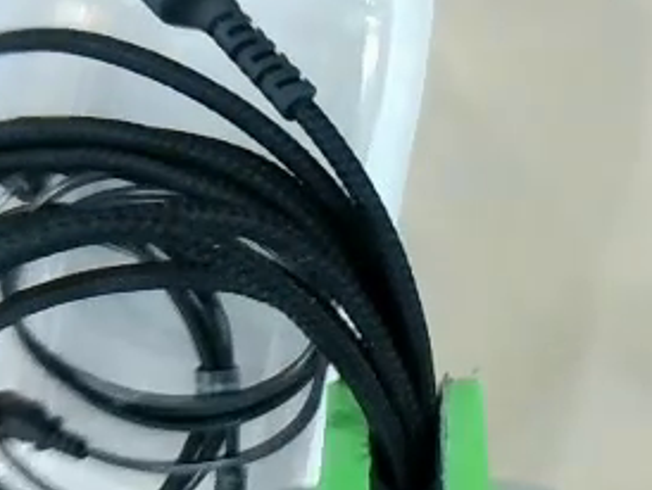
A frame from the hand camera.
Give me the depth of the spot at pixel <303, 231>. (Unit: centimetres)

Roughly 13.0 cm.

what's the real distance the spot at pixel <541, 77> to the spot at pixel <182, 115>
(Unit: centimetres)

About 15.7 cm, straight-line.

Could you tell me how far apart the spot at pixel <315, 74> and the spot at pixel <636, 108> really are? (Unit: centimetres)

About 13.7 cm, straight-line.

Need depth of the spot at pixel <153, 365> from the camera. (Unit: centimetres)

Its depth is about 40.3 cm.

What's the distance to the spot at pixel <636, 108> from the camera position? (Unit: centimetres)

About 34.4 cm.

Given 20 cm, is the spot at pixel <541, 77> nearer the camera than that? Return a boolean.

false

Is the spot at pixel <315, 74> less than 50 cm out from the lens? Return a boolean.

true

